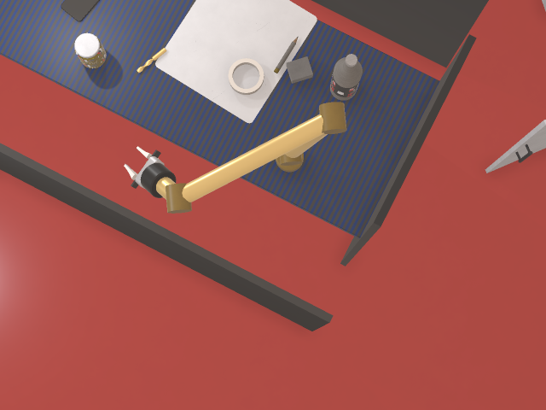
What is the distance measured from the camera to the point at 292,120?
3182 mm

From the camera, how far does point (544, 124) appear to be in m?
3.126

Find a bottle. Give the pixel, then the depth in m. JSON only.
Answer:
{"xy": [345, 78], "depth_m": 2.982}

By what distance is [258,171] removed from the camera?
3.162 metres

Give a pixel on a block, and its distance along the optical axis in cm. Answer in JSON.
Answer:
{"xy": [299, 69], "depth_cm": 316.6}

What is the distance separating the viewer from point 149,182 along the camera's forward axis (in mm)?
2787

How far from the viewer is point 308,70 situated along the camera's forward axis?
316.5 cm

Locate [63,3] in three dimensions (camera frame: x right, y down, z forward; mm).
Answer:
(-593, -569, 3213)

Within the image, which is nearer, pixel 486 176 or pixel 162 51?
pixel 162 51

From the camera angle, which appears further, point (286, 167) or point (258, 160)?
point (286, 167)

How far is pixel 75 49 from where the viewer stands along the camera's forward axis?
10.119ft

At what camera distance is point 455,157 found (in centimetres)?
396.0

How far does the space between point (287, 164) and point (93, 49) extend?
61.4 centimetres

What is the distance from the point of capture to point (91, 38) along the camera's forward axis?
10.128 ft

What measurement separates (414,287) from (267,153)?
1.374 metres

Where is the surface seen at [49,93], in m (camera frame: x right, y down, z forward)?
(-0.783, -0.391, 3.980)

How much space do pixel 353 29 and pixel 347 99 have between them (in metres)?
0.897

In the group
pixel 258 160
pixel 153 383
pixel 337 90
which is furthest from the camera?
pixel 153 383

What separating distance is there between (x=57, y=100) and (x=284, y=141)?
153.5 centimetres
